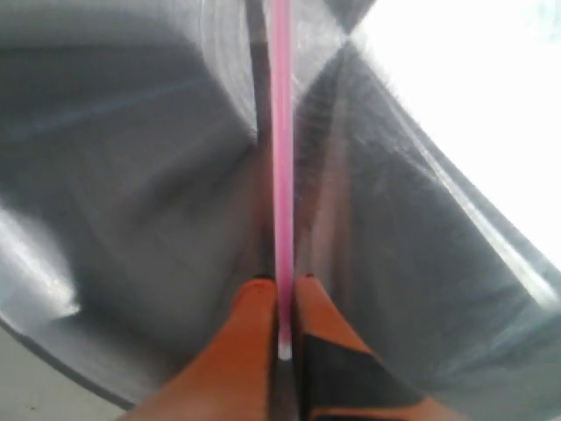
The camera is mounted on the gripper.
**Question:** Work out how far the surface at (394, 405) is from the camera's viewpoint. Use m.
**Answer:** 0.061 m

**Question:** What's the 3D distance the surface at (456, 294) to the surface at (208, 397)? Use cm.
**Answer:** 8.5 cm

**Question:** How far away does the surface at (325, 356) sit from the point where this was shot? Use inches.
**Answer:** 3.0 in

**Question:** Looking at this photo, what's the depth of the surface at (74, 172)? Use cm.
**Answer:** 11.1 cm

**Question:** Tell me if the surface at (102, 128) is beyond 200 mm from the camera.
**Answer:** No

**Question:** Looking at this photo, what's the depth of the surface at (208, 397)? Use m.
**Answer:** 0.064 m

